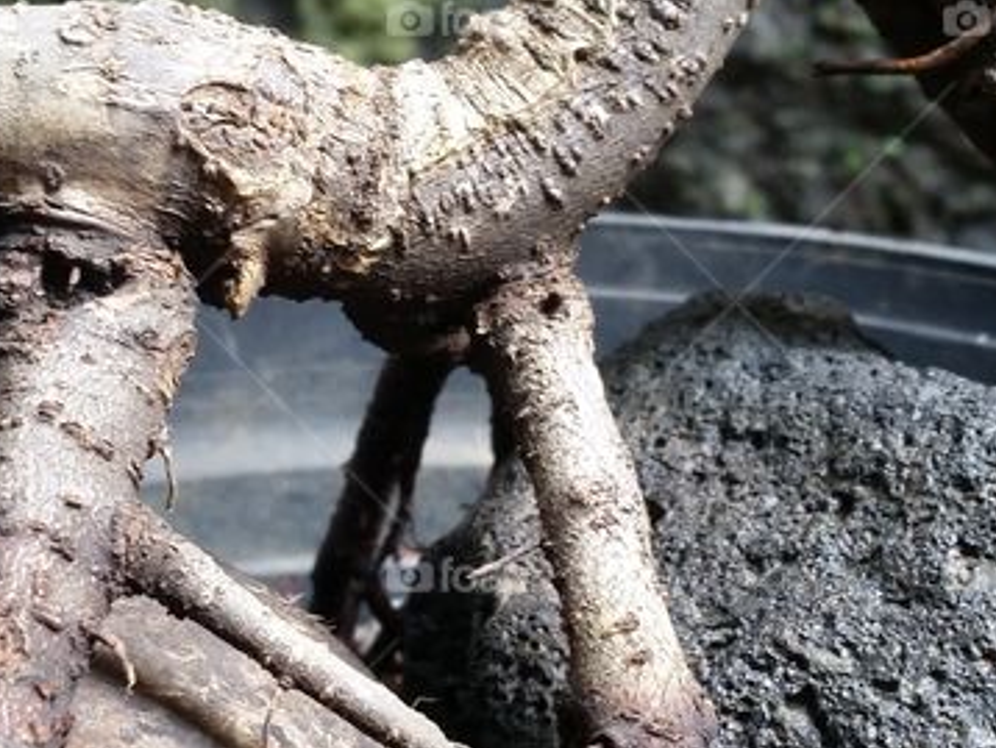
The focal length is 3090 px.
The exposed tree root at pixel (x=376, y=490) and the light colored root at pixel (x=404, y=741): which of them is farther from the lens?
the exposed tree root
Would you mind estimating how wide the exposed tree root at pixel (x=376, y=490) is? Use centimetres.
Looks like 1.2 centimetres.
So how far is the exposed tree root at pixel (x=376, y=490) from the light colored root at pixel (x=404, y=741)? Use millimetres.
I get 108 millimetres.
